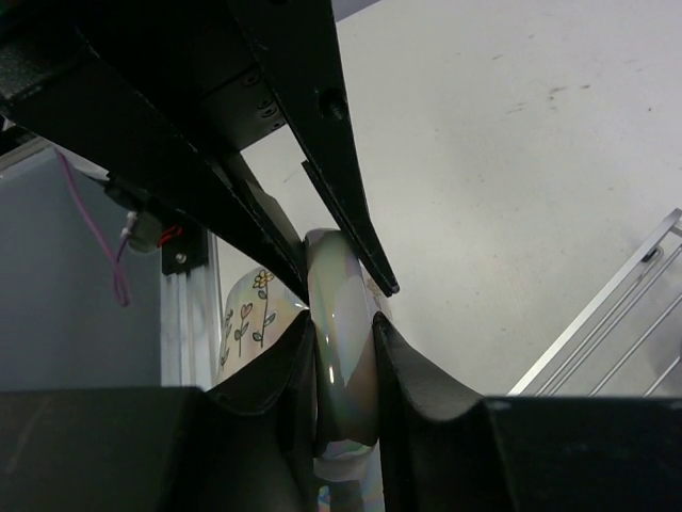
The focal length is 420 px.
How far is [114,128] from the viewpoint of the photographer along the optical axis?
0.088 m

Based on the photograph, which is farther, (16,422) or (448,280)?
(448,280)

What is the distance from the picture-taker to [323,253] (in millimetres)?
140

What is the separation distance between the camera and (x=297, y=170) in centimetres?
57.2

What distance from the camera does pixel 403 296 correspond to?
0.452 metres

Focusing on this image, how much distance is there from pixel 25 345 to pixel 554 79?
0.825 meters

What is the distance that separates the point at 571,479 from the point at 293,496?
0.196 ft

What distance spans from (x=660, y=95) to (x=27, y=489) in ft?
1.875

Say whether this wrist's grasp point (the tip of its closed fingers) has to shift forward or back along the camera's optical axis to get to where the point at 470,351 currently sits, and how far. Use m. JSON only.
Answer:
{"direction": "forward", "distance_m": 0.257}

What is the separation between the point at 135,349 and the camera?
1.819ft

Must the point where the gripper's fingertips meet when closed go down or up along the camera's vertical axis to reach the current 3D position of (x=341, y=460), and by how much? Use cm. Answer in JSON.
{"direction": "down", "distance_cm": 4.0}

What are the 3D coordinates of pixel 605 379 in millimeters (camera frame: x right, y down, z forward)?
(220, 100, 356)

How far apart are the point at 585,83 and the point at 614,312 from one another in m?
0.268

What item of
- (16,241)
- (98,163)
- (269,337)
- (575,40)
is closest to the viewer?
(98,163)

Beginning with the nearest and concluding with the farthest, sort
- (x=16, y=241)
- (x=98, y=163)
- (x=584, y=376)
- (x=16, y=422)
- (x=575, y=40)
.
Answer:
(x=16, y=422)
(x=98, y=163)
(x=584, y=376)
(x=575, y=40)
(x=16, y=241)

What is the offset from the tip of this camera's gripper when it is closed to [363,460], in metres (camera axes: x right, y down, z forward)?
(0.006, 0.041, -0.024)

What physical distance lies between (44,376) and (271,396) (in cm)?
68.7

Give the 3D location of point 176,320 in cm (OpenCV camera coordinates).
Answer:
(-22.4, 7.5, 54.1)

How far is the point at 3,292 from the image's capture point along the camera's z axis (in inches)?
27.42

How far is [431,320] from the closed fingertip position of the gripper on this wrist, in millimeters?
298

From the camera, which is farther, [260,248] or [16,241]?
[16,241]

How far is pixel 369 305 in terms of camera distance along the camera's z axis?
13.7cm

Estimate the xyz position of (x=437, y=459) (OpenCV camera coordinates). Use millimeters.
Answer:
(10, 22, 46)

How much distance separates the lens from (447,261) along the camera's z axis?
44.9 centimetres

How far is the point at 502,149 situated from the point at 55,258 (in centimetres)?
70.2

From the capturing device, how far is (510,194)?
17.83 inches
